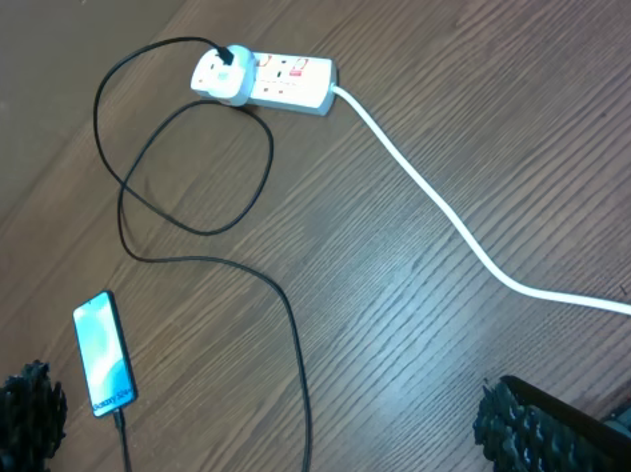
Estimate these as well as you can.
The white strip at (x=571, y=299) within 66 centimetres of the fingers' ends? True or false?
true
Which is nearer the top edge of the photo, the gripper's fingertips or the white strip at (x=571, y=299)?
the white strip at (x=571, y=299)
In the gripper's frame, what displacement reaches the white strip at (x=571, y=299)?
right: 25.5 centimetres, then down: 13.6 centimetres, then forward: 25.3 centimetres
